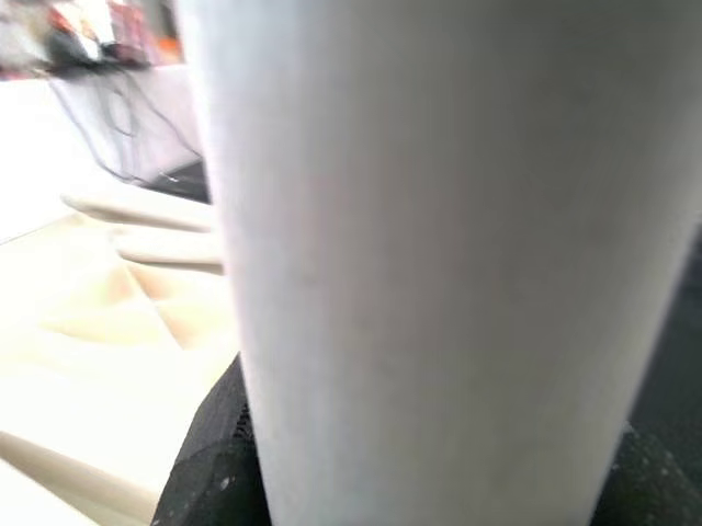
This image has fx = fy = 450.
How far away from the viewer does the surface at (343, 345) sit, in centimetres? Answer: 5.0
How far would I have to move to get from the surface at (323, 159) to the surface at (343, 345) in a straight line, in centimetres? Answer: 2.1
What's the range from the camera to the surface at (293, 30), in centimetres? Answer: 4.0
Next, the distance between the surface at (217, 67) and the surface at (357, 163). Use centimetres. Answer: 1.9
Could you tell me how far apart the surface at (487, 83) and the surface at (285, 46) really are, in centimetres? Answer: 1.9
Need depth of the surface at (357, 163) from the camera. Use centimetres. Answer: 4.2
